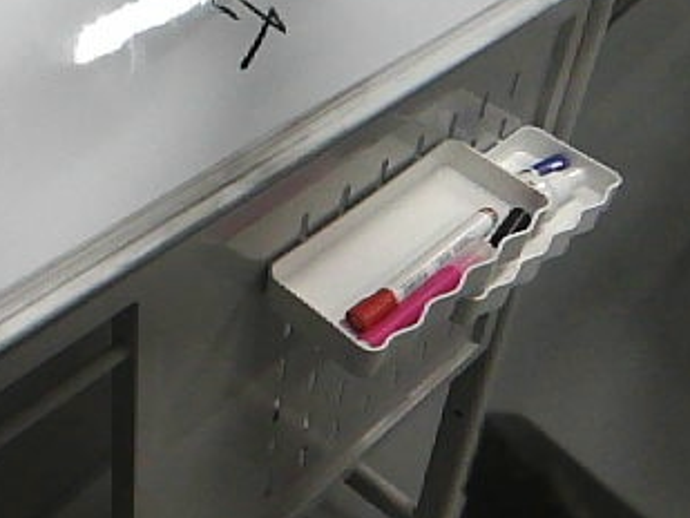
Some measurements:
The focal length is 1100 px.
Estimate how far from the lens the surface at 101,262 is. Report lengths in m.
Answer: 0.448 m.
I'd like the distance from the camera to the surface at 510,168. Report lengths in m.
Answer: 0.850 m.
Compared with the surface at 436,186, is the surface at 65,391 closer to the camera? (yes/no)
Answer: Yes.
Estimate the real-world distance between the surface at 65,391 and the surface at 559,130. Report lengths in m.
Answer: 0.523 m.
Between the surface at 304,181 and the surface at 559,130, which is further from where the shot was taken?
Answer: The surface at 559,130.
